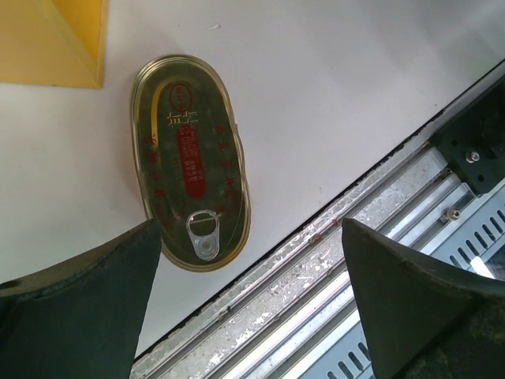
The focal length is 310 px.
**Would the hand remain short of the oval gold-lidded tin seen at x=186, y=141 following a 2 inches forward move along its axis?**
yes

**does the gripper need to shift left to line up with the oval gold-lidded tin seen at x=186, y=141**
yes

